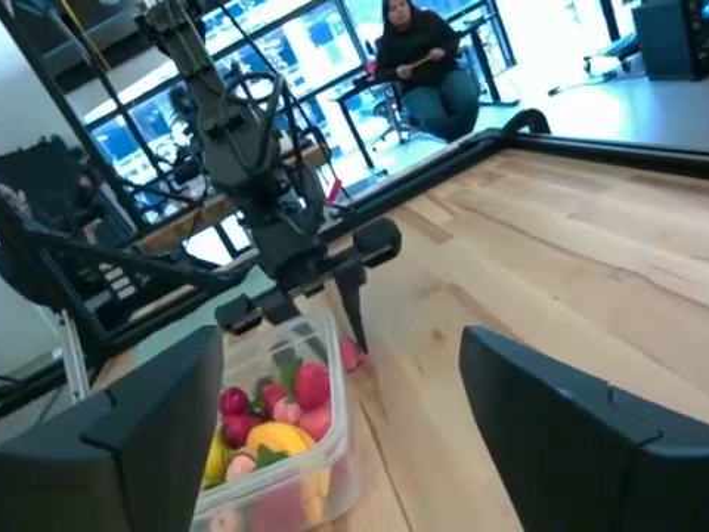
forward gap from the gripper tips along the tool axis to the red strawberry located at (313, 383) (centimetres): 21.1
